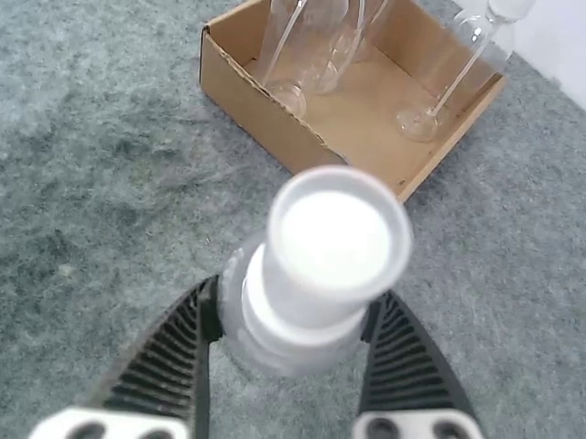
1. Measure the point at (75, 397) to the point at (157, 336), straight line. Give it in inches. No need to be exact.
5 in
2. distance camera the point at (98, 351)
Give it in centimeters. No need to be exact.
20 cm
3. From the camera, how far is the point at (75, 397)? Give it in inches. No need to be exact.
8 in
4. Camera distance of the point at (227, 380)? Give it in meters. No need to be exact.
0.21 m
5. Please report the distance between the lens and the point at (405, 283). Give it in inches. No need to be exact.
10 in
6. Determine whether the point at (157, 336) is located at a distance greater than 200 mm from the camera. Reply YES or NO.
NO
